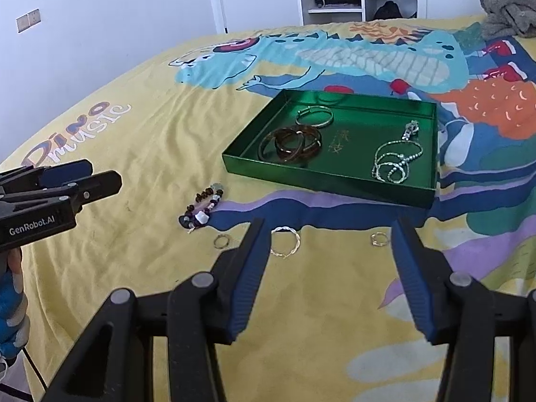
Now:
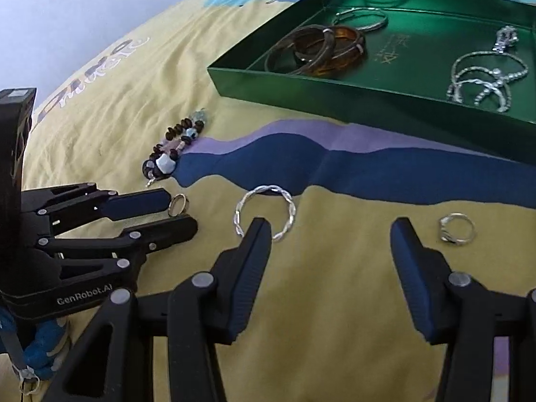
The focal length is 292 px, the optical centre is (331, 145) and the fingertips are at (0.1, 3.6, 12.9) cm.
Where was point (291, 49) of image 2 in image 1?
[274, 141]
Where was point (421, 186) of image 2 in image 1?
[360, 221]
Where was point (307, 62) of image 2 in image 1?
[286, 152]
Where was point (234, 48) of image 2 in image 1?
[235, 140]
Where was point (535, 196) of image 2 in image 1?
[420, 221]
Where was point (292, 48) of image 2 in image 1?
[274, 141]
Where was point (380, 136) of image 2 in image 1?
[336, 198]
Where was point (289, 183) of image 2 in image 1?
[293, 225]
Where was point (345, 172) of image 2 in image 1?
[321, 218]
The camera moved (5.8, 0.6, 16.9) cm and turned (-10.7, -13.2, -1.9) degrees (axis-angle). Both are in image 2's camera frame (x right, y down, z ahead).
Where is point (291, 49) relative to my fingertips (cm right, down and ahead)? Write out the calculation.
Same point in image 1: (274, 141)
Lens distortion: small
Without the rotation = (274, 141) rotated by (10.7, 13.2, 1.9) degrees = (343, 85)
Shift in x = 343 - 291 = 52 px
Pixels from centre = 343 - 331 = 12 px
Depth = (focal length · move right - pixels from centre · move ahead) / shift = (292 · 5.8 - 12 · 16.9) / 52 = (1693.6 - 202.8) / 52 = 1490.8 / 52 = 28.7 cm
Right of the camera ≈ -4.1 cm
Down from the camera ≈ -9.9 cm
From the fingertips = (right, down, depth) - fingertips = (-4.1, -9.9, 28.7) - (0.1, 3.6, 12.9) = (-4.2, -13.5, 15.8) cm
Between the fingers? no
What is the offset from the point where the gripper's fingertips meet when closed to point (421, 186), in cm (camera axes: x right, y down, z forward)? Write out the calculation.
Same point in image 1: (360, 221)
Lens distortion: too large to triangulate
Depth ≈ 16.2 cm
Right of the camera ≈ 5.2 cm
Down from the camera ≈ 2.3 cm
From the fingertips = (right, down, depth) - fingertips = (5.2, 2.3, 16.2) - (0.1, 3.6, 12.9) = (5.1, -1.3, 3.3) cm
Between the fingers? no
